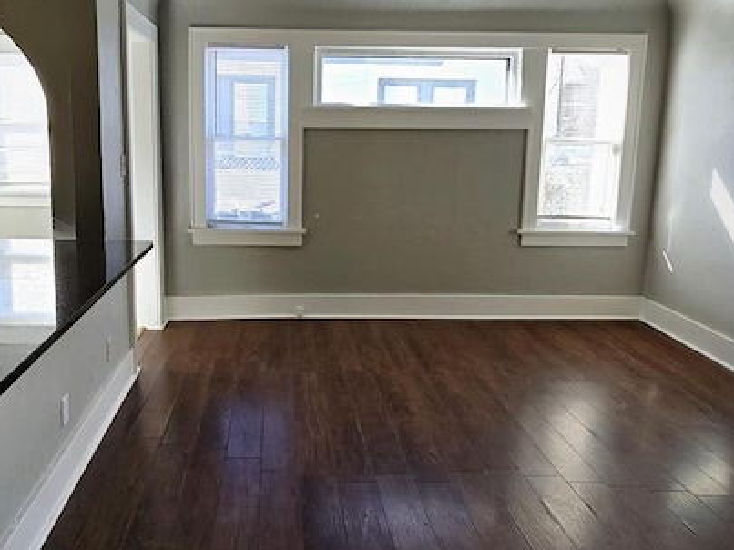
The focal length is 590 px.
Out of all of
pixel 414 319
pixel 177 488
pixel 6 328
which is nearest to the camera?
pixel 6 328

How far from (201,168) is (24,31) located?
1.82 m

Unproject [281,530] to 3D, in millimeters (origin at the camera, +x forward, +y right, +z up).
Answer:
(2185, -319, -919)

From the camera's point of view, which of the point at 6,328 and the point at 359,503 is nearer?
the point at 6,328

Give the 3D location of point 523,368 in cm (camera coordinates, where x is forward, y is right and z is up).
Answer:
(383, 95, -57)

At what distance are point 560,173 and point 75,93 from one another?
3.55m

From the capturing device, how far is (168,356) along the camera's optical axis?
12.2ft

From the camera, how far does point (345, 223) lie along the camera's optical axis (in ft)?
14.8

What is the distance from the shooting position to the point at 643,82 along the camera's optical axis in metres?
4.52

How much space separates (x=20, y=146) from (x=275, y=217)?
8.24 ft

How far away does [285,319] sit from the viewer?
4546 mm

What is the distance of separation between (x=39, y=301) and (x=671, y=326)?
4.28 m

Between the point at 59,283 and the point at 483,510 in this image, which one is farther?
the point at 483,510

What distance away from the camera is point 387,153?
4414 mm

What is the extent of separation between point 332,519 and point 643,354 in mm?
2770

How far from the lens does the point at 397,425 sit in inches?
118

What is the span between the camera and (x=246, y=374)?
3.52 meters

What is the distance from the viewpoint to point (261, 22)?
4.08 m

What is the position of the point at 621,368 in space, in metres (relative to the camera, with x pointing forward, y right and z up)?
(3.92, 1.56, -0.57)

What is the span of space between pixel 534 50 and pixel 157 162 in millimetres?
2857

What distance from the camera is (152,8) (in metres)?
3.70

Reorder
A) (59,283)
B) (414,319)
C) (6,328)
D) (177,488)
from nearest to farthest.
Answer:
1. (6,328)
2. (59,283)
3. (177,488)
4. (414,319)

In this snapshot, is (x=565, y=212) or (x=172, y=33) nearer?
(x=172, y=33)
